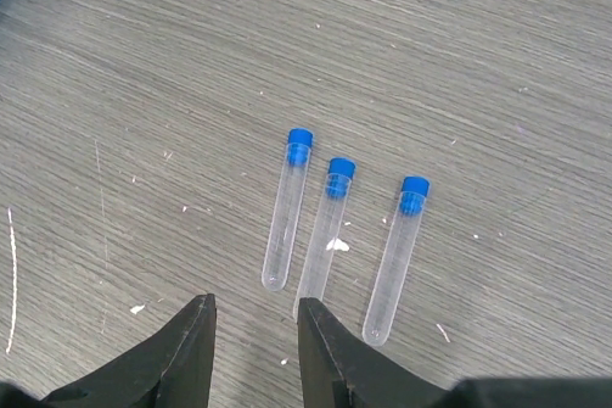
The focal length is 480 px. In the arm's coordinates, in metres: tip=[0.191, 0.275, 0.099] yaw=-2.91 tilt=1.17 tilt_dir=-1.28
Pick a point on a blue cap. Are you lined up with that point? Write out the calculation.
Blue cap: pixel (340, 166)
Going straight down, the gripper lands at: (280, 338)
Gap right in the image ≈ 0.032 m
Gap up in the image ≈ 0.082 m
Image right, in the arm's axes = (cos(yaw), sin(yaw)) = (cos(-2.91), sin(-2.91)) = (-0.973, -0.230)
Image up, in the arm's axes = (-sin(yaw), cos(yaw)) = (0.230, -0.973)
Move = gap right × image right + gap up × image up = 0.032 × (-0.973, -0.230) + 0.082 × (0.230, -0.973) = (-0.012, -0.087) m
New position = tip + move = (0.191, 0.275) + (-0.012, -0.087) = (0.179, 0.188) m
Length of the move = √((-0.012)² + (-0.087)²) = 0.088 m
Lined up (within 0.02 m)? 0.088 ≥ 0.02, so no
